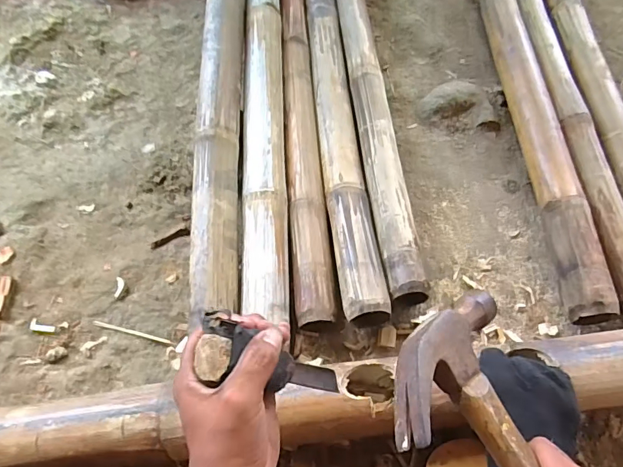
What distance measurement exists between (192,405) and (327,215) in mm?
302

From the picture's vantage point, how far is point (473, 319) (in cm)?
32.4

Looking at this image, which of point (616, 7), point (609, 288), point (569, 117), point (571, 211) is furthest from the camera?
point (616, 7)

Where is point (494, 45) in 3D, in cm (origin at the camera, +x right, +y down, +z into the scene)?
(27.1, -27.2, 66.7)

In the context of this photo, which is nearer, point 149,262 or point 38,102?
point 149,262

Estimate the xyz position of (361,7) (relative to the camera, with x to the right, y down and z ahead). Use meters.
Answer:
(0.081, -0.334, 0.716)

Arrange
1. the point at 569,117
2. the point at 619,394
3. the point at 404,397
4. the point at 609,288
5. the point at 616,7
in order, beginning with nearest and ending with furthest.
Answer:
1. the point at 404,397
2. the point at 619,394
3. the point at 609,288
4. the point at 569,117
5. the point at 616,7

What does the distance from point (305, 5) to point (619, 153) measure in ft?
1.646

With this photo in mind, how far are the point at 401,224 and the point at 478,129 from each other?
0.741ft

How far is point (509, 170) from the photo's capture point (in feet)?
1.997

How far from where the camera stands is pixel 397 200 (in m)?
0.529

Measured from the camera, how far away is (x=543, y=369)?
38.8 centimetres

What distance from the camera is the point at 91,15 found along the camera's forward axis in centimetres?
80.3

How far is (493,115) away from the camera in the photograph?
2.066ft

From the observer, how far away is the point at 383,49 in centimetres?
72.9

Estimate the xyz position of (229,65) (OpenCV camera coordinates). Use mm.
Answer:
(-98, -208, 614)

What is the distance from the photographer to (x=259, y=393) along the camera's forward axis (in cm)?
28.8

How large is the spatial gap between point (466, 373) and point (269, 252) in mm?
272

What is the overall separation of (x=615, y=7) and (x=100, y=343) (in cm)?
91.6

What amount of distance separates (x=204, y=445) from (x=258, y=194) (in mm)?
316

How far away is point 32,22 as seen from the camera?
2.613 ft

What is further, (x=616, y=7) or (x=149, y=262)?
(x=616, y=7)
